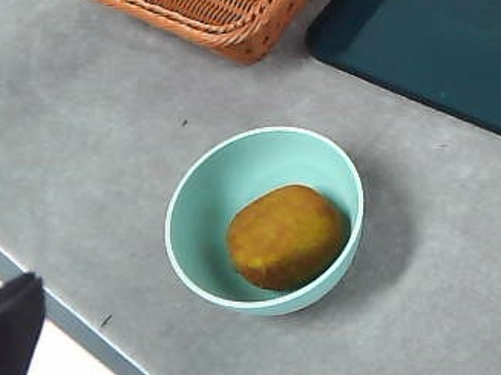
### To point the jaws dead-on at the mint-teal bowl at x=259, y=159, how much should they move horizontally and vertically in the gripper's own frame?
2.5 cm left / 11.0 cm down

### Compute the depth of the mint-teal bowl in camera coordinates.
44.8 cm

